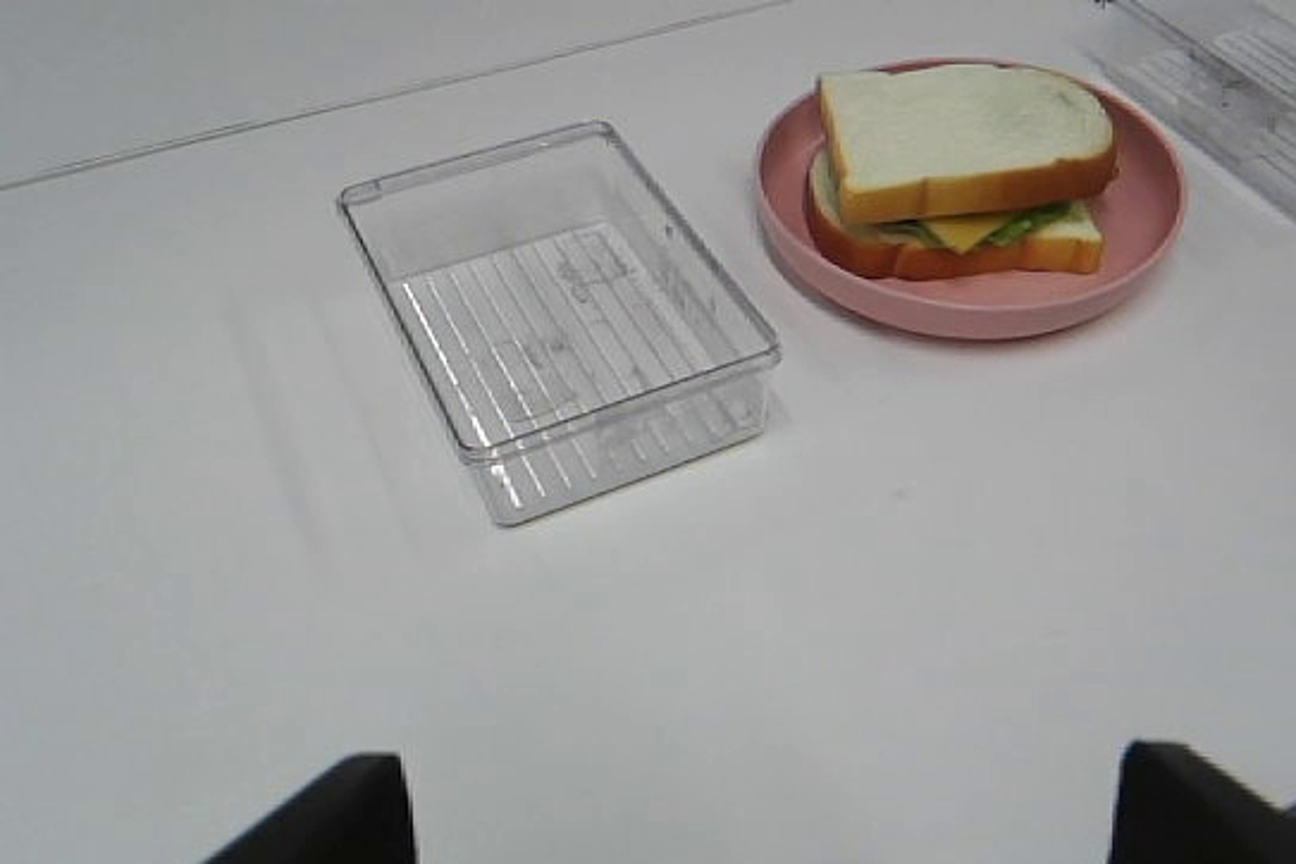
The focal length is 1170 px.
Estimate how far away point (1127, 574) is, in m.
0.455
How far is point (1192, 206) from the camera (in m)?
0.612
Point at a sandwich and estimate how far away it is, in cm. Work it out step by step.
Position in the image: (951, 168)
Edge pixels: (810, 171), (1115, 171)
Span in pixels = 1115 - 810 = 305 px
True span: about 14.7 cm
Depth = focal length * true span / span in pixels = 1170 * 14.7 / 305 = 56.4 cm
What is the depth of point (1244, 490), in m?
0.483
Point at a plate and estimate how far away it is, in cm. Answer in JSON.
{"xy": [1010, 304], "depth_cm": 55.3}
